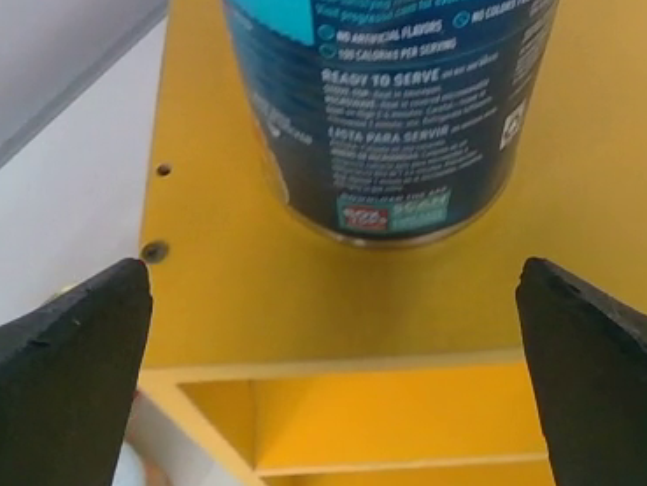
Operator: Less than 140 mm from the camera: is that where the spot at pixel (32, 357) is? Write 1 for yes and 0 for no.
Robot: 1
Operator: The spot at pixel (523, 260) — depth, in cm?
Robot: 20 cm
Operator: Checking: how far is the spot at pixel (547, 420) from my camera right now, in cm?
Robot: 13 cm
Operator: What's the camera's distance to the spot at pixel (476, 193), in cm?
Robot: 19 cm
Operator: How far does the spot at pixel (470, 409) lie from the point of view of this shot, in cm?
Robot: 34 cm
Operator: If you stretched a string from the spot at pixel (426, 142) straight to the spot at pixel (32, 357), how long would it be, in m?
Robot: 0.10 m
